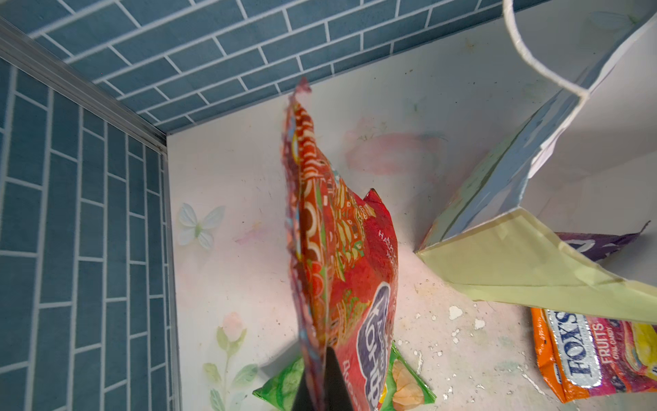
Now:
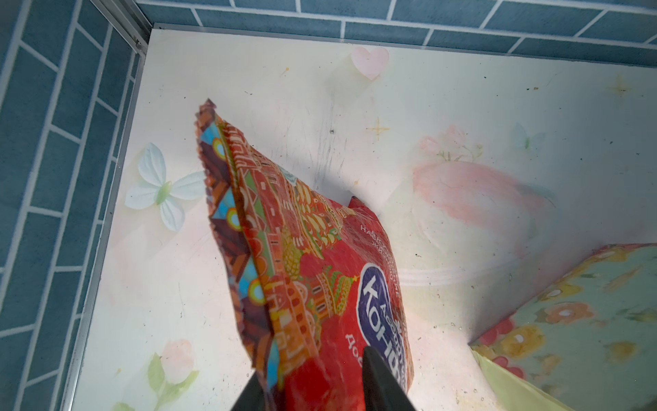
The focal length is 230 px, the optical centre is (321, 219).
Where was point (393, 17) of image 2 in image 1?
[304, 68]
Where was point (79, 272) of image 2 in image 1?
[162, 298]
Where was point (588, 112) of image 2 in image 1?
[450, 70]
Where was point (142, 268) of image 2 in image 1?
[198, 278]
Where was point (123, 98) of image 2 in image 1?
[160, 184]
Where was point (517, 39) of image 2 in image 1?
[390, 45]
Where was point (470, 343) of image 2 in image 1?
[415, 251]
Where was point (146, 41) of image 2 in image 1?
[165, 145]
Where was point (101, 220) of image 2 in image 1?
[166, 263]
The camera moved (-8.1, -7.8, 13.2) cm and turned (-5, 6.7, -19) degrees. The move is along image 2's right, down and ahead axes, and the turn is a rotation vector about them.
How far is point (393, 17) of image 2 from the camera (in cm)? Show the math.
Same point in image 1: (304, 68)
Lens distortion: small, but non-square pixels can throw off triangulation
Depth ~ 30.9 cm
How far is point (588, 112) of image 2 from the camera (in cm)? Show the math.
Same point in image 1: (450, 70)
Lens distortion: small, but non-square pixels can throw off triangulation
Depth ~ 30.1 cm
